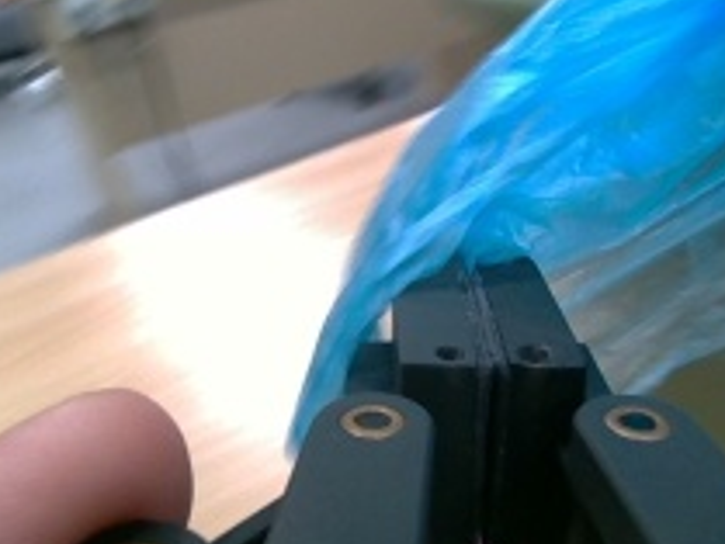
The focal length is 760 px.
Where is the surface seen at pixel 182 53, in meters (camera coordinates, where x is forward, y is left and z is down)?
(1.666, 0.395, -0.482)

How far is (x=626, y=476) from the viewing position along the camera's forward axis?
0.064 m

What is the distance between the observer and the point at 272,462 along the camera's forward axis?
33.7cm

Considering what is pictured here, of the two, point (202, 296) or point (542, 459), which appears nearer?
point (542, 459)

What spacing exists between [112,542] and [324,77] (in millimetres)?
1874

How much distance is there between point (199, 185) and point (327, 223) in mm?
1926

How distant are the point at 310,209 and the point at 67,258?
0.175 meters

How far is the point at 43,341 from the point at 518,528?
42.6cm

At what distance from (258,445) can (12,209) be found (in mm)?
2345

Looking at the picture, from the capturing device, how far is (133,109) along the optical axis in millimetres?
1676

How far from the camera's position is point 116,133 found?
169.2 cm

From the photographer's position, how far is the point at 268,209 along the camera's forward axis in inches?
21.82

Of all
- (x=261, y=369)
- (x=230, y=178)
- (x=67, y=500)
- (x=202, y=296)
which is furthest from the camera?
(x=230, y=178)

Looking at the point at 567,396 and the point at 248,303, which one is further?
the point at 248,303

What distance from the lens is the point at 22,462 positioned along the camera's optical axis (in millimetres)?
63

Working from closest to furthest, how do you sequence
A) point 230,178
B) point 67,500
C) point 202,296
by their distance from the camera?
point 67,500
point 202,296
point 230,178

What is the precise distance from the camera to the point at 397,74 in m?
2.944

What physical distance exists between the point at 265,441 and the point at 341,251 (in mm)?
165

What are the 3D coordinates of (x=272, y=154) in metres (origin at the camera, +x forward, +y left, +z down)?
(2.489, 0.293, -0.389)

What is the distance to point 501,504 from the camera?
0.083 meters

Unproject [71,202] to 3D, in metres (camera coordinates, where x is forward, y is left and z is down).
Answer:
(2.381, 0.906, -0.217)

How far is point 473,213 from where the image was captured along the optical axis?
111 millimetres
